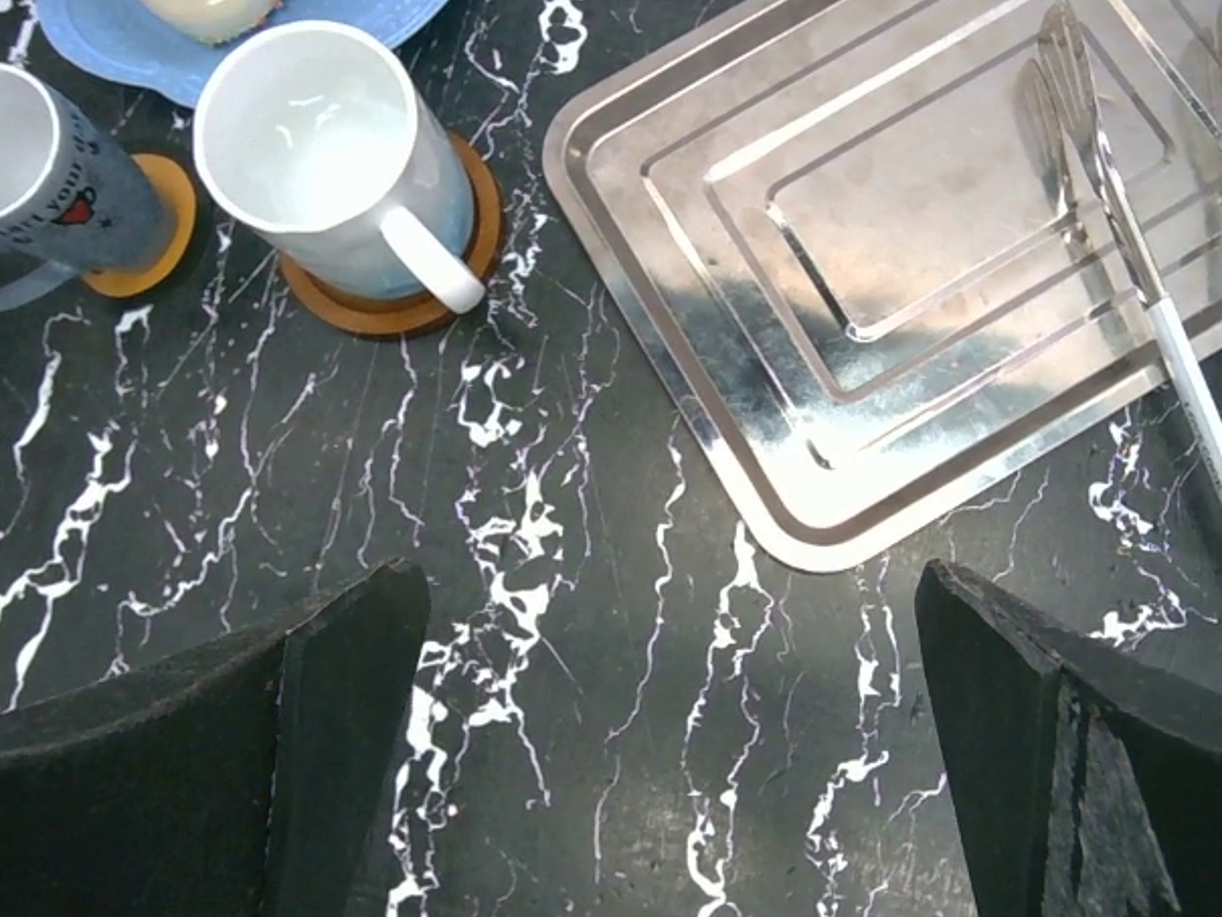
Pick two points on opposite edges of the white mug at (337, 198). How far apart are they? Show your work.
Physical size ≈ 8.1 cm
Opposite edges: (293, 258), (416, 92)
Apparent size = sqrt((416 - 293)^2 + (258 - 92)^2) = 207 px
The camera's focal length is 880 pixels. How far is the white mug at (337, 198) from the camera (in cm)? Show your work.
Distance from the camera = focal length * physical size / apparent size = 880 * 8.1 / 207 = 34.4 cm
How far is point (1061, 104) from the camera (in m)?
0.41
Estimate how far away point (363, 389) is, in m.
0.42
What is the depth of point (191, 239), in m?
0.43
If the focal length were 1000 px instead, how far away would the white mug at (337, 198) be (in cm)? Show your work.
Distance from the camera = focal length * physical size / apparent size = 1000 * 8.1 / 207 = 39.1 cm
